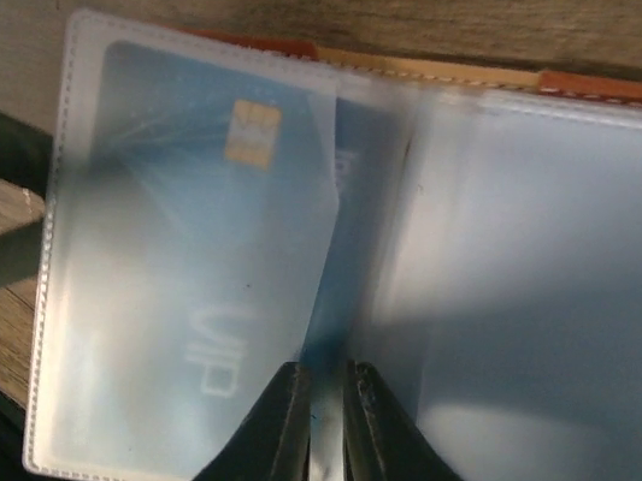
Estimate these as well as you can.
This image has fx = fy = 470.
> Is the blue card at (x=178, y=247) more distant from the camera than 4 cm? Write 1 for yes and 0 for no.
1
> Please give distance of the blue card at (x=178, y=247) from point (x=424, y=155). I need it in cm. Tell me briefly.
Just about 5.2 cm.
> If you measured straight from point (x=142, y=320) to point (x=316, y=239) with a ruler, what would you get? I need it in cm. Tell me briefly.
That's roughly 4.1 cm.
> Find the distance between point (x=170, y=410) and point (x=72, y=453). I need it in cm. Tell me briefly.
Estimated: 2.6 cm.
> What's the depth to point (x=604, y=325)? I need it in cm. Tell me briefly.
Point (x=604, y=325) sits about 7.4 cm away.
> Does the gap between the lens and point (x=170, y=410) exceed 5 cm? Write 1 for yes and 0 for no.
1
